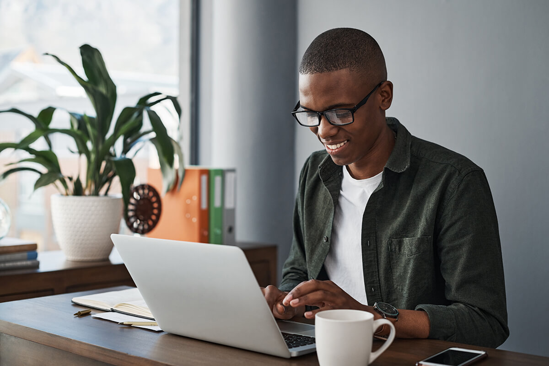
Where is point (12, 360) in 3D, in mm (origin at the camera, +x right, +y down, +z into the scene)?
(-576, 390, 1276)

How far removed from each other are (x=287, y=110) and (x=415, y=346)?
1.89m

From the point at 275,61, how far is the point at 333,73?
1.43 metres

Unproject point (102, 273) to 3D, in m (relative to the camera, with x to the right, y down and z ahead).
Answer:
(-0.64, 0.34, 2.15)

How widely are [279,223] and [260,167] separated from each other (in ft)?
0.94

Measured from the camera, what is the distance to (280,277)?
2883 millimetres

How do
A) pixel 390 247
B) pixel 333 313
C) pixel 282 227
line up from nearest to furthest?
pixel 333 313
pixel 390 247
pixel 282 227

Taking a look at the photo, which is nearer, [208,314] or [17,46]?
[208,314]

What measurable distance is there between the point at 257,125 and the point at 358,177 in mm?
1239

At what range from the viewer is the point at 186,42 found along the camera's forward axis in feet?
10.3

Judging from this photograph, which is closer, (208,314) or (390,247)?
(208,314)

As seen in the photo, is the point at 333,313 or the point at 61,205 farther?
the point at 61,205

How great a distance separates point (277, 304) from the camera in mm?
1235

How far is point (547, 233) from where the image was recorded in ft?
6.47

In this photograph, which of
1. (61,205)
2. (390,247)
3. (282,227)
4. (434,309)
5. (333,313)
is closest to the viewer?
(333,313)

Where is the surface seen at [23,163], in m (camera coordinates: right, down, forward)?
(-1.17, -0.09, 2.70)

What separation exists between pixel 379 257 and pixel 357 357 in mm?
661

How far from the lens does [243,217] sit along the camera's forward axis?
2910mm

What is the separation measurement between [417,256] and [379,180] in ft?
0.85

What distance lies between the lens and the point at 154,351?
1030 mm

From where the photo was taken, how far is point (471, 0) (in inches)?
84.9

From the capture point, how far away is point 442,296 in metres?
1.48

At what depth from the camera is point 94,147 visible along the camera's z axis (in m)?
2.22
